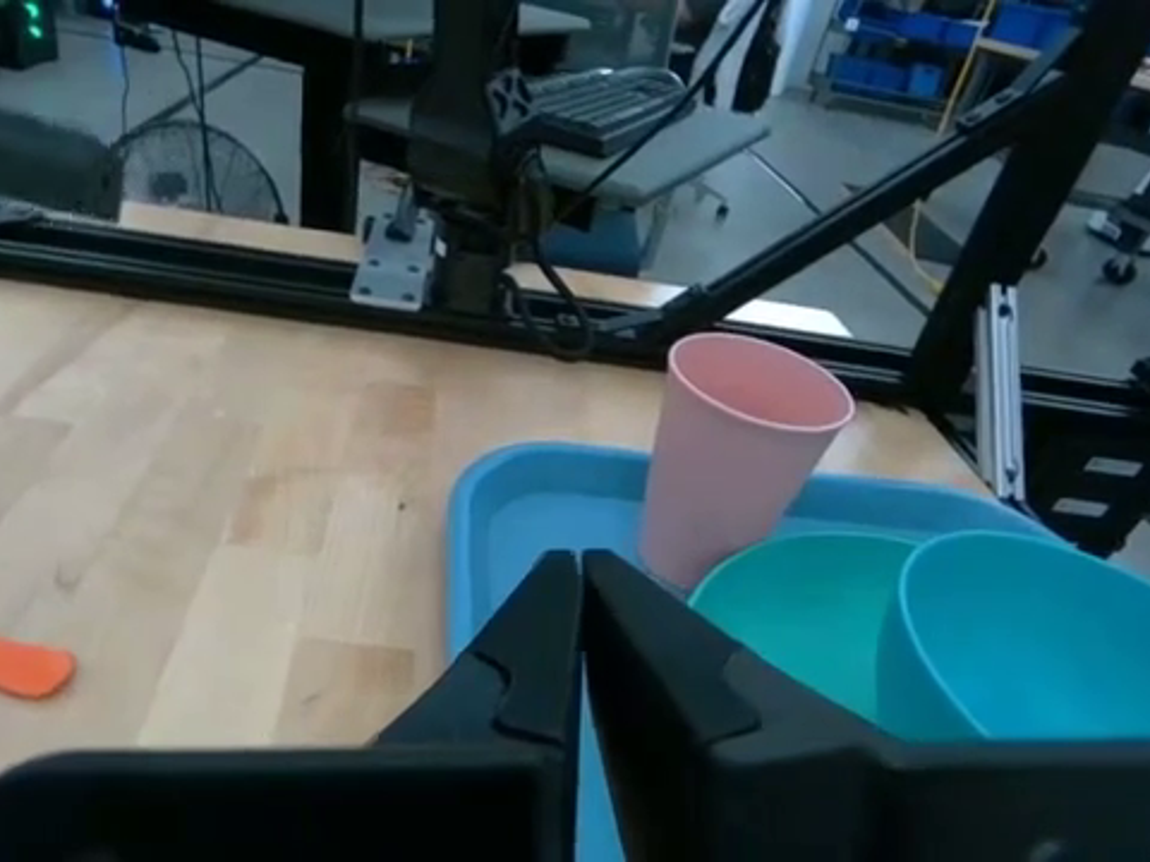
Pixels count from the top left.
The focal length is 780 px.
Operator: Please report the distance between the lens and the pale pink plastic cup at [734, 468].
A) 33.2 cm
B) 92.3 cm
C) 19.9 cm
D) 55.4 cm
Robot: A
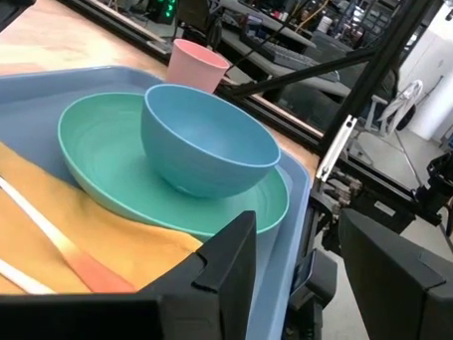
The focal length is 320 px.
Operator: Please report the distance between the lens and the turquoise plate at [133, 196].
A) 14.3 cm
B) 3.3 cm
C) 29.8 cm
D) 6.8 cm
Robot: C
